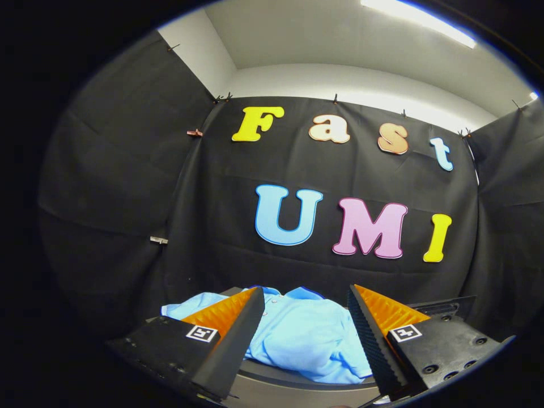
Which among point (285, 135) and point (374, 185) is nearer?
point (374, 185)

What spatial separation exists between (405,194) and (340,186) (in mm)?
376

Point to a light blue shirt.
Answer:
(304, 334)

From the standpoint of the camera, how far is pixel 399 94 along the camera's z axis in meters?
0.98

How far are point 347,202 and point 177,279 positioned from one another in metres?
1.09

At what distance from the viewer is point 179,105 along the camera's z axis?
89.1 centimetres

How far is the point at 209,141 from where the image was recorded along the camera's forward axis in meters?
1.10

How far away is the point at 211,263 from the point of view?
93.2cm

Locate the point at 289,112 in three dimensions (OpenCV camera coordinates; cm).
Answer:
(8.5, -67.5, 105.8)

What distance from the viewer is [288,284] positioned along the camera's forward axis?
0.83 meters

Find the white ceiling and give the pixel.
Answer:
(338, 45)

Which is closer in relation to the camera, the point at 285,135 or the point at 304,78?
the point at 285,135

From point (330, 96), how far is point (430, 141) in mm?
802

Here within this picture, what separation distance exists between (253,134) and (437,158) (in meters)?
1.20

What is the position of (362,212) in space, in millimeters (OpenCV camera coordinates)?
(444, 48, 840)

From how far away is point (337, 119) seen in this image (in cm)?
99.1

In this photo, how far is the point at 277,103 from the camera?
3.597 ft

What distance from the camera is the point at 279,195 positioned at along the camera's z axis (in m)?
0.94

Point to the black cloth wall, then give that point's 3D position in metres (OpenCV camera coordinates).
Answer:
(213,215), at (-0.319, 0.068, 0.979)

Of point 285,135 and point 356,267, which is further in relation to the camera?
point 285,135
